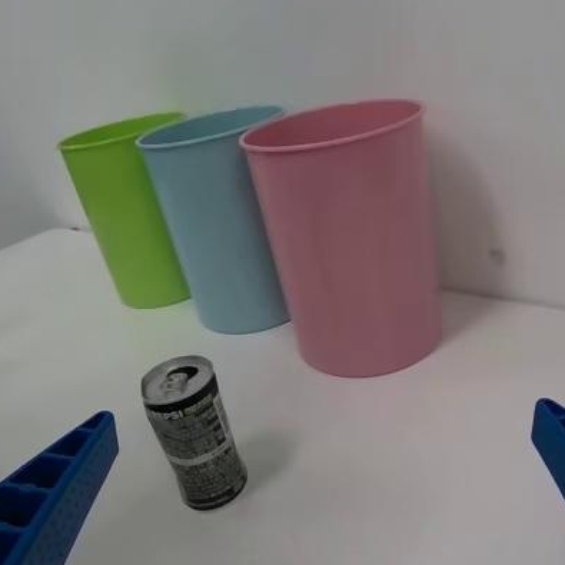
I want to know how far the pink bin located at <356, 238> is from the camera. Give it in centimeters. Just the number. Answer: 46.2
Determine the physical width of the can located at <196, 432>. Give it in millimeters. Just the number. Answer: 49
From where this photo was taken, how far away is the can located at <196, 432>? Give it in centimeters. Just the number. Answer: 38.0
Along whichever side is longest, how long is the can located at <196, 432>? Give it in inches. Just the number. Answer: 4.4
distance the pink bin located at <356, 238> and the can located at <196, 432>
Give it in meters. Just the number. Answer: 0.195
